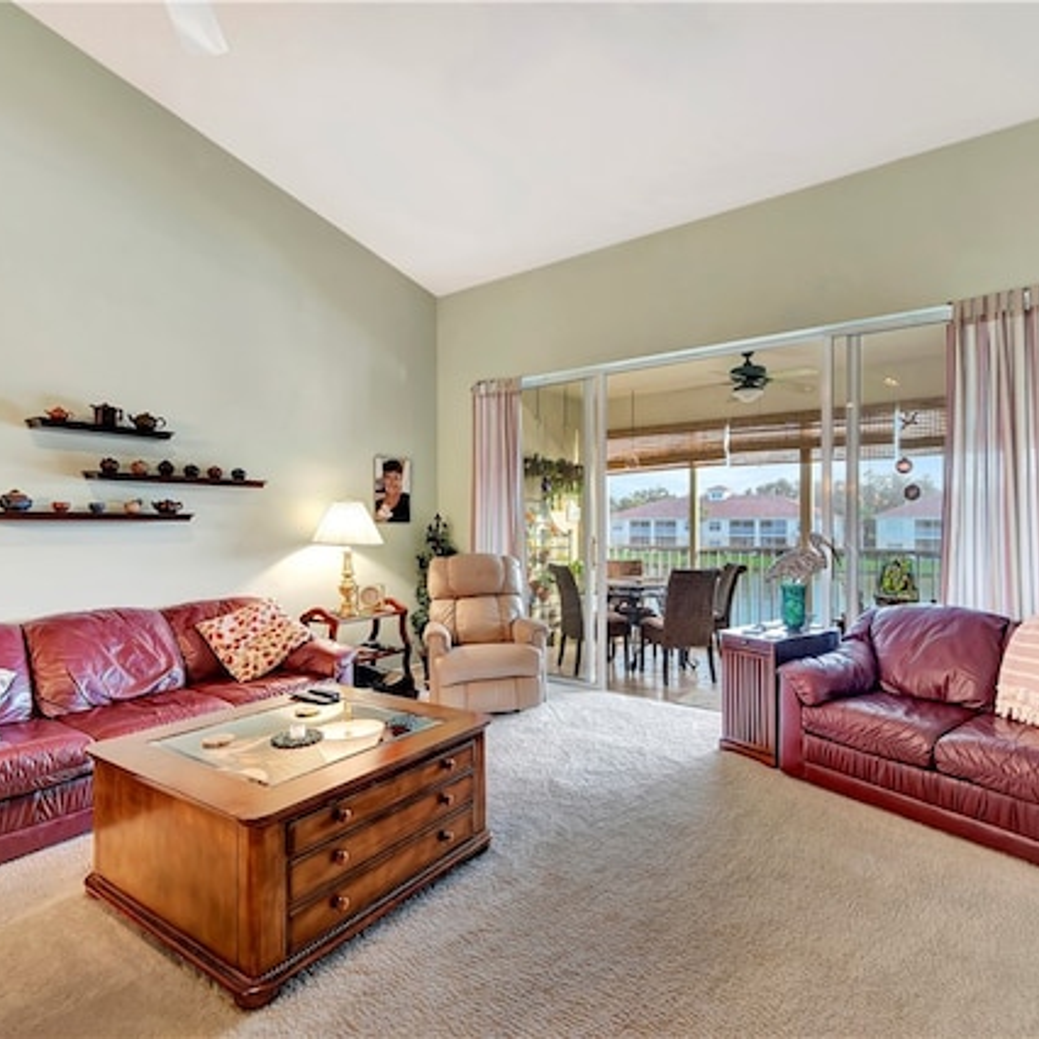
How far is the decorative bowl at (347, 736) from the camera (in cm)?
253.9
